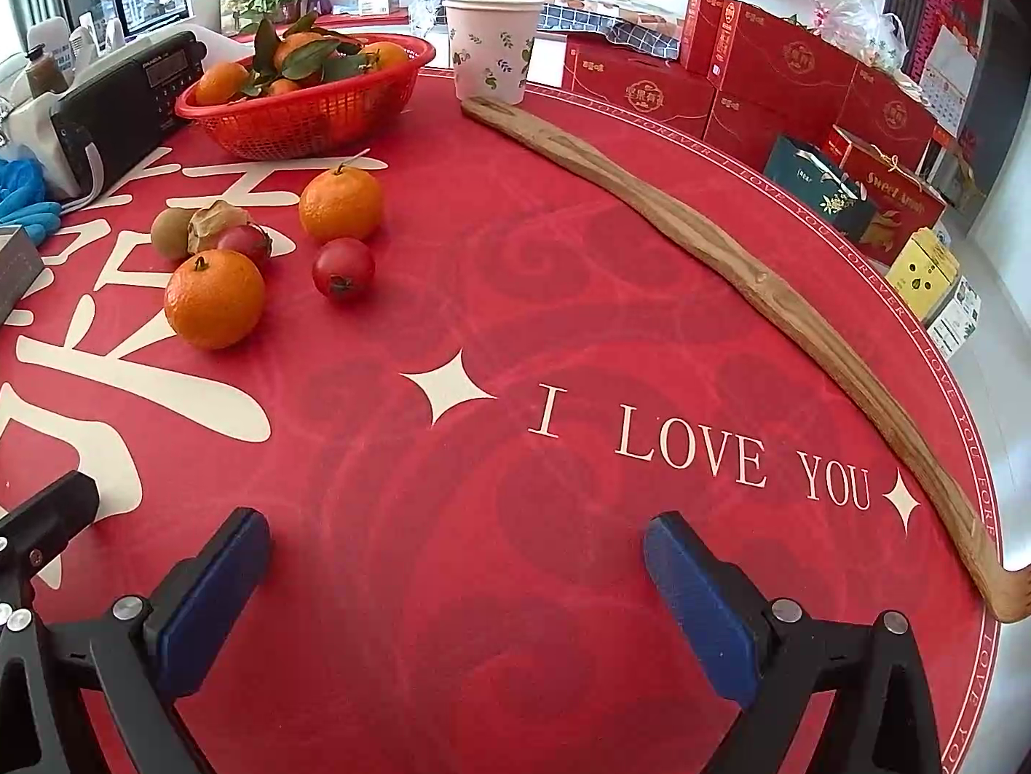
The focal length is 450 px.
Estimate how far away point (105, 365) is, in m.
0.148
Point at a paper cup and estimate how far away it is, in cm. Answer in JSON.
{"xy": [493, 28], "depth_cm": 22.8}
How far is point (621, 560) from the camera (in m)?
0.109
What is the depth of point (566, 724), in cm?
8.5
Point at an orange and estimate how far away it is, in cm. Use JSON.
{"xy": [214, 298], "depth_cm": 13.3}
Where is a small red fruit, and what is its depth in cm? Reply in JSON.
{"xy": [343, 268], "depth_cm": 14.8}
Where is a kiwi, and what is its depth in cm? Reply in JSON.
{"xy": [169, 229], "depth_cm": 16.6}
